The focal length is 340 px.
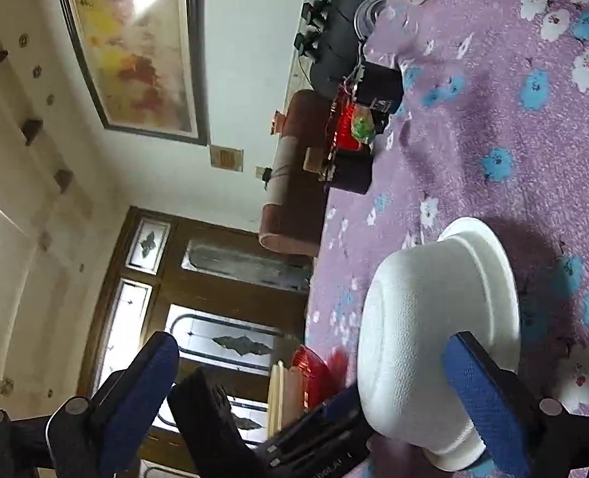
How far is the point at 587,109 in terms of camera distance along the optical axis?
89mm

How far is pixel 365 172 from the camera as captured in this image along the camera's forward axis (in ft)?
1.43

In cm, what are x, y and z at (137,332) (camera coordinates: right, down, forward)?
(-163.7, 96.4, 315.9)

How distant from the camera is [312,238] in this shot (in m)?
1.60

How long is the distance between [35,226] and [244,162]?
6.309 ft

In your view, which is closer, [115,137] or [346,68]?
[346,68]

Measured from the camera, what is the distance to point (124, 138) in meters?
2.67

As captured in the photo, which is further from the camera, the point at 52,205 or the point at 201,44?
the point at 52,205

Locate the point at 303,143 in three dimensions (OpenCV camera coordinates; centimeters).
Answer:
(4.5, -51.4, 177.4)

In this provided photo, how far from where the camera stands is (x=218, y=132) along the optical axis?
2492mm

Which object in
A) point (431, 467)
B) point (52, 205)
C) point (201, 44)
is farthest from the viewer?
point (52, 205)

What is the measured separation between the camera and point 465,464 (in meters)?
0.11

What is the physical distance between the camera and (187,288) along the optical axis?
134.76 inches

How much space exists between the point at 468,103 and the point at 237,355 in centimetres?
334.1

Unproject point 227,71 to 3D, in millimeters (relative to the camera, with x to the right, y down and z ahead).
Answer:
(-430, -1057, 1928)

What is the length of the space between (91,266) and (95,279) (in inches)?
5.76

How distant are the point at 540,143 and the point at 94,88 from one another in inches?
112.64

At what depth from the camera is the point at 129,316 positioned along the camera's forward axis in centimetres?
320.1

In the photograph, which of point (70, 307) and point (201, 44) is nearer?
point (201, 44)

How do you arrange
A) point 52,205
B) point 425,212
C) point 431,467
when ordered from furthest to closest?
point 52,205, point 425,212, point 431,467

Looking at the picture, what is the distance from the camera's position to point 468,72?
0.19 metres

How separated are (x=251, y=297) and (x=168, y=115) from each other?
2.01 metres

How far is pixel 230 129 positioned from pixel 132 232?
74.86 inches
